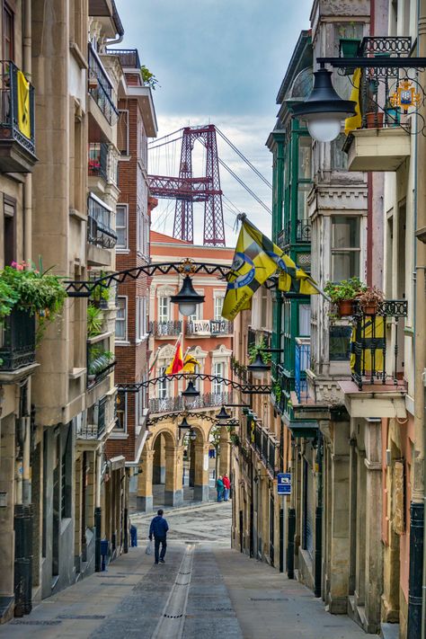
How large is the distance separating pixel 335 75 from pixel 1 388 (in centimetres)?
1168

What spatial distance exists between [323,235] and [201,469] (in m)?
45.1

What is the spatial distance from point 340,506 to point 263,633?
19.5ft

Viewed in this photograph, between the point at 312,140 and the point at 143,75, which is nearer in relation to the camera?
the point at 312,140

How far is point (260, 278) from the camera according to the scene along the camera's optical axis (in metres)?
15.4

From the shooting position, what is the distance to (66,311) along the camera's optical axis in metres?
20.8

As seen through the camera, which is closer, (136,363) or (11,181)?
(11,181)

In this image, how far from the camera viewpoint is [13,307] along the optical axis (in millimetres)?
14766

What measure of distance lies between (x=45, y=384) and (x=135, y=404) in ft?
64.0

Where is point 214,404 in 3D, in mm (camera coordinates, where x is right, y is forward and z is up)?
(87, 69062, -5488)

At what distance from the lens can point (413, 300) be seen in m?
13.2

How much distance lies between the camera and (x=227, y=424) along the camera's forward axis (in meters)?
40.1

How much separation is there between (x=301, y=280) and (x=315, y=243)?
765 cm

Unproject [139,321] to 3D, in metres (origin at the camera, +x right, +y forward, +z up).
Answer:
(-2.81, 41.16, -0.07)

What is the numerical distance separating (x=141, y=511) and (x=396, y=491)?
47661 millimetres

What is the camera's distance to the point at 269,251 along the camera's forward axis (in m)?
15.5

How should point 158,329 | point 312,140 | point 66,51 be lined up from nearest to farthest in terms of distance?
point 66,51 < point 312,140 < point 158,329

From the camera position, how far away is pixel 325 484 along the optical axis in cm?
2350

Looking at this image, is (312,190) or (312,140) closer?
(312,190)

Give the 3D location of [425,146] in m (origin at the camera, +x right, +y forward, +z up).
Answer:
(2.54, 12.83, 2.07)

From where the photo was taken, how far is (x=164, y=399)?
64500mm

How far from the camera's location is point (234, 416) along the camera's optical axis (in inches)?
2741

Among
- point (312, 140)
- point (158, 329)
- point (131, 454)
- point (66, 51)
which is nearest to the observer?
point (66, 51)
